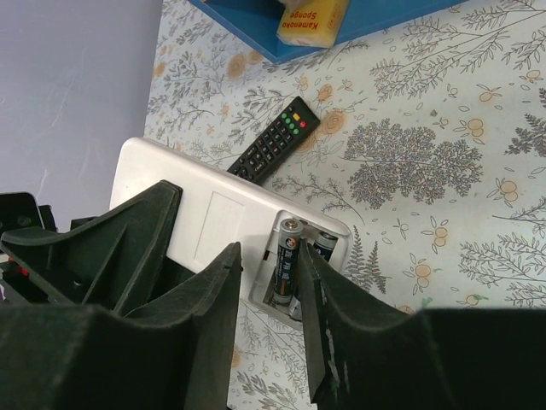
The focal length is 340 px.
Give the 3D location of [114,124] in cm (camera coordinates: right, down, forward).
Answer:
(-30.2, -16.1, 63.4)

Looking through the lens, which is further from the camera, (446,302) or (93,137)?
(93,137)

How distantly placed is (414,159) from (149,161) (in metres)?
0.239

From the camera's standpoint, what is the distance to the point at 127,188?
0.594 feet

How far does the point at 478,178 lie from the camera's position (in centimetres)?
27.4

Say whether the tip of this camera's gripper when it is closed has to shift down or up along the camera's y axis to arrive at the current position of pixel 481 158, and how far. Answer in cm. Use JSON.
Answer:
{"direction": "up", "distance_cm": 6.1}

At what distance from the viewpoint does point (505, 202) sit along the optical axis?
10.24 inches

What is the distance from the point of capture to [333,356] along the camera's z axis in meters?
0.072

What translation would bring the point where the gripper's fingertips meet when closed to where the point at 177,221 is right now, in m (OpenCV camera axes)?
(-0.047, -0.013, 0.020)

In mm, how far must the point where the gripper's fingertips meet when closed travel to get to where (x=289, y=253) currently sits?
10

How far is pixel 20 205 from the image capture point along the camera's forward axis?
0.238m

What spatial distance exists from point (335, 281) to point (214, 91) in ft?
1.562

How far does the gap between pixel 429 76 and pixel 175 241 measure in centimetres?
27.9

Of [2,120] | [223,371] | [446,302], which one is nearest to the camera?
[223,371]

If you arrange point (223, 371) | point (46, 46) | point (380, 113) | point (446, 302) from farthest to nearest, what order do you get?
1. point (46, 46)
2. point (380, 113)
3. point (446, 302)
4. point (223, 371)

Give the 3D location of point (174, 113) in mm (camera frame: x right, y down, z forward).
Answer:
(-172, -166, 582)

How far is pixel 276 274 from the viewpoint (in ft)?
0.499

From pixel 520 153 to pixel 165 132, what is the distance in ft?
1.692

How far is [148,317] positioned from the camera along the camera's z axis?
0.235 feet

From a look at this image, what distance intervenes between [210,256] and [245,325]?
0.274 m

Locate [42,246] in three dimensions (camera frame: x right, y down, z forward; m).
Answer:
(-0.136, 0.022, 0.195)

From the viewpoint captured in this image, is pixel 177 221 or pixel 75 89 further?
pixel 75 89

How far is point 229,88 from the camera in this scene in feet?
1.626

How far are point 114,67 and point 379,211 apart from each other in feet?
1.891

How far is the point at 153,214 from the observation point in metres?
0.168

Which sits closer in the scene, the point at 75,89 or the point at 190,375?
the point at 190,375

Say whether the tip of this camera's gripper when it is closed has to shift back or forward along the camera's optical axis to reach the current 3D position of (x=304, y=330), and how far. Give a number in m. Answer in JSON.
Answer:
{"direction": "back", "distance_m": 0.020}
